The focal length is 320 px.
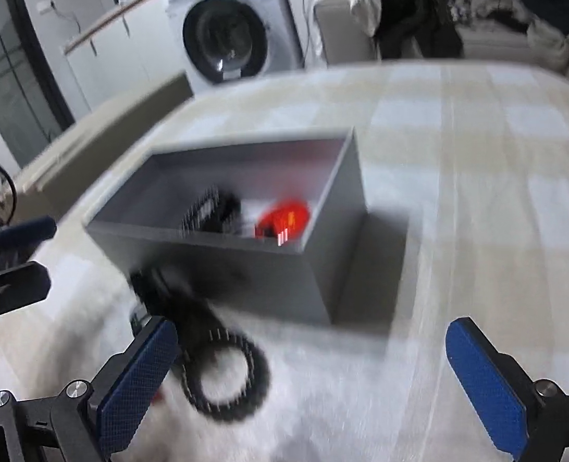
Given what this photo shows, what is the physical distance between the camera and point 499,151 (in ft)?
0.762

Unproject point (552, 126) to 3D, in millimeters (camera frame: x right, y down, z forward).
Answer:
(277, -109, 234)

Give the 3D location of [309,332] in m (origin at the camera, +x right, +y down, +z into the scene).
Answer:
(0.013, 0.057, 0.173)

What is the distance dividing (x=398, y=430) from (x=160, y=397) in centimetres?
13.5

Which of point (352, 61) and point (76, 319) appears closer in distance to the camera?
point (76, 319)

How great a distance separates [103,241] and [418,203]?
0.234 metres

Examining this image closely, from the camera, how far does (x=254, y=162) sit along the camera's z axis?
9.29 inches

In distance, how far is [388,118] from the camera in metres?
0.320

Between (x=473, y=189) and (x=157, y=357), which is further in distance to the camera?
(x=473, y=189)

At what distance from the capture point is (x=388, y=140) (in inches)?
11.36

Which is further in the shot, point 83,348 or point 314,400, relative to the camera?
point 83,348

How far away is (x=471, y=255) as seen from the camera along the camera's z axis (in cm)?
17.3

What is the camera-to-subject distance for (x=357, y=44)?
37.12 inches

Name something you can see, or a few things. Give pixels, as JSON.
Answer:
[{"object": "black bead ring", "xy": [224, 377]}]

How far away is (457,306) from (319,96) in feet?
1.152

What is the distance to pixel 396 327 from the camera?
158 millimetres

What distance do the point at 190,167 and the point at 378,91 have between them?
26.7cm

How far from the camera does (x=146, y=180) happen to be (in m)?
0.266
